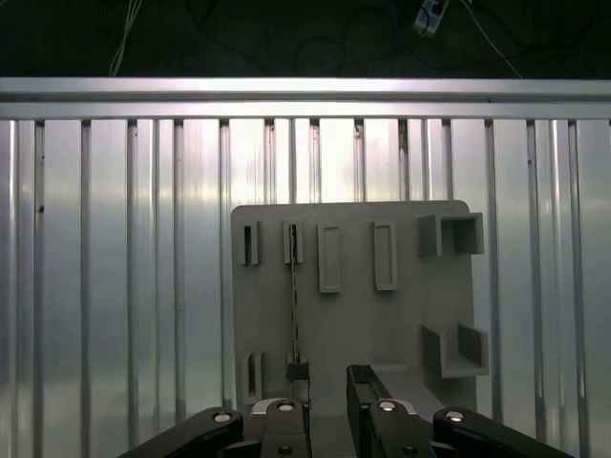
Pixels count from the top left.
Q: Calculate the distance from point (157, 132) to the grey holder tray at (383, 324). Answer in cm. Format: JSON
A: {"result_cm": 25.8}
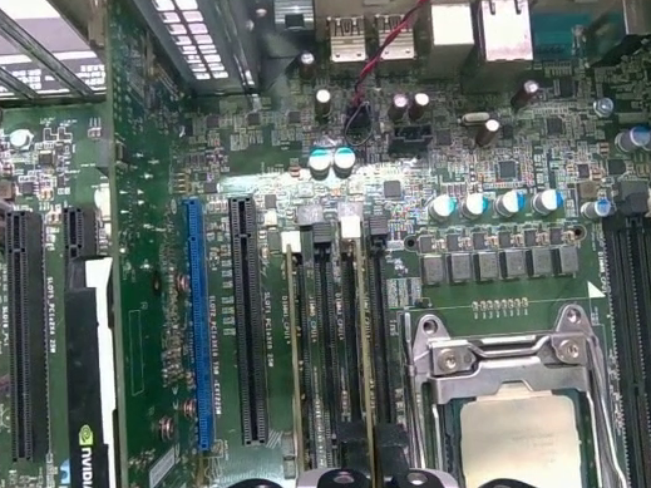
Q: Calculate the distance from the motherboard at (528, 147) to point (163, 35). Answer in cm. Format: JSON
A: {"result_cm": 13.8}
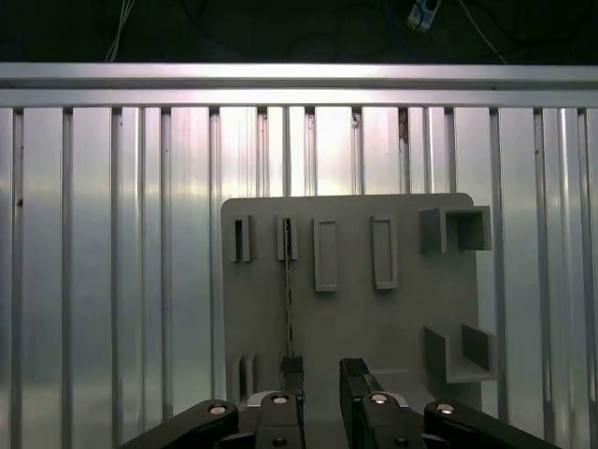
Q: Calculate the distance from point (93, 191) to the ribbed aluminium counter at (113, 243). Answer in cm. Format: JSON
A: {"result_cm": 4.6}
